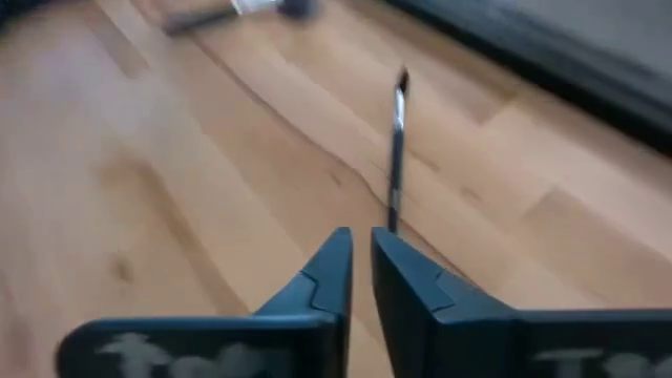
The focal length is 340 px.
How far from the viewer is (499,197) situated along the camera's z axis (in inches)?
7.51

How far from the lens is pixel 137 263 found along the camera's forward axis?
0.210 metres

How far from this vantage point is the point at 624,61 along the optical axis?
213mm

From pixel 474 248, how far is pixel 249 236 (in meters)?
0.128

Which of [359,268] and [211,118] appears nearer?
[359,268]

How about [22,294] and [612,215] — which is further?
[22,294]

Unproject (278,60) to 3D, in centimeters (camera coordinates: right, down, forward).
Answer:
(-4.5, -10.3, 27.9)

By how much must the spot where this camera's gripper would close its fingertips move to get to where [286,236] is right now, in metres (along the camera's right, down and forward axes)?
(-0.039, 0.011, 0.093)

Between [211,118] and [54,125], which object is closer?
[211,118]

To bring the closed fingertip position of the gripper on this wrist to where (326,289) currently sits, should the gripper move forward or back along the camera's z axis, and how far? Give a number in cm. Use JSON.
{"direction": "back", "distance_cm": 4.3}

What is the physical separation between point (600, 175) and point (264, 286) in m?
0.196

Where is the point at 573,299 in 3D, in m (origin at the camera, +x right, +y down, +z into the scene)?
(0.114, 0.054, 0.160)

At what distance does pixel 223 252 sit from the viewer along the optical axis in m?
0.204

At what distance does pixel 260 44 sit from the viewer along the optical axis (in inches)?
11.51

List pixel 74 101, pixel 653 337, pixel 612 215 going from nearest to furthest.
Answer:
pixel 653 337
pixel 612 215
pixel 74 101

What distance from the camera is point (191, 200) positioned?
226mm

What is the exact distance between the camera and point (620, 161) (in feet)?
0.618

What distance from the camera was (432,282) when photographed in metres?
0.069

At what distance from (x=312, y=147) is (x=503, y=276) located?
0.136 m

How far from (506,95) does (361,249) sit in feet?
0.461

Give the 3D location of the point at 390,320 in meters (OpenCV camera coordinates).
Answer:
(0.014, 0.033, 0.084)

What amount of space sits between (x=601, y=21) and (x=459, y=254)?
0.206 metres

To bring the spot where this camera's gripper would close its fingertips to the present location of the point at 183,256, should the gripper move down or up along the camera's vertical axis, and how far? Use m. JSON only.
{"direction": "down", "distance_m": 0.024}

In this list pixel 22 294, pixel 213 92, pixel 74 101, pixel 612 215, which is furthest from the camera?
pixel 74 101

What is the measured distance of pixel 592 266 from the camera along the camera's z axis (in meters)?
0.166

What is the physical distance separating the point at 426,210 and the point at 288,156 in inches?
3.80

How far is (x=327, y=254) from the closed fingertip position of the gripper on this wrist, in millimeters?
30
